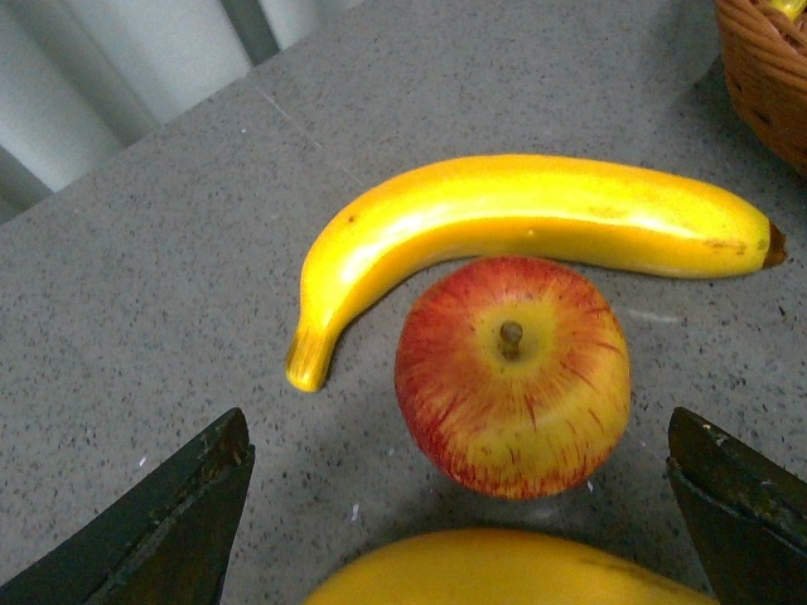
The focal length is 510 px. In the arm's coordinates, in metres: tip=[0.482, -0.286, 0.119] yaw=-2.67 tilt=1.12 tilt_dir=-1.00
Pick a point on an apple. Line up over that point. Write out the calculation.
Apple: at (513, 366)
Spot straight below the gripper: (462, 467)
Offset right in the picture ≈ 0.016 m
Offset up in the picture ≈ 0.023 m
Picture right, in the arm's axes = (cos(yaw), sin(yaw)) = (cos(-2.67), sin(-2.67)) = (-0.891, -0.454)
Picture up, in the arm's axes = (-sin(yaw), cos(yaw)) = (0.454, -0.891)
Move = offset right · picture right + offset up · picture up = 0.016 · (-0.891, -0.454) + 0.023 · (0.454, -0.891) = (-0.004, -0.028) m
Target = tip + move = (0.482, -0.286) + (-0.004, -0.028) = (0.478, -0.314) m
Distance to move = √((-0.004)² + (-0.028)²) = 0.028 m
Lined up to begin with (within 0.02 m)? 0.028 ≥ 0.02, so no
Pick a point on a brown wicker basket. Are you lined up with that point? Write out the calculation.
Brown wicker basket: at (763, 44)
Spot straight below the gripper: (462, 467)
Offset right in the picture ≈ 0.115 m
Offset up in the picture ≈ 0.137 m
Picture right, in the arm's axes = (cos(yaw), sin(yaw)) = (cos(-2.67), sin(-2.67)) = (-0.891, -0.454)
Picture up, in the arm's axes = (-sin(yaw), cos(yaw)) = (0.454, -0.891)
Move = offset right · picture right + offset up · picture up = 0.115 · (-0.891, -0.454) + 0.137 · (0.454, -0.891) = (-0.040, -0.174) m
Target = tip + move = (0.482, -0.286) + (-0.040, -0.174) = (0.442, -0.460) m
Distance to move = √((-0.040)² + (-0.174)²) = 0.179 m
Lined up (within 0.02 m)? 0.179 ≥ 0.02, so no
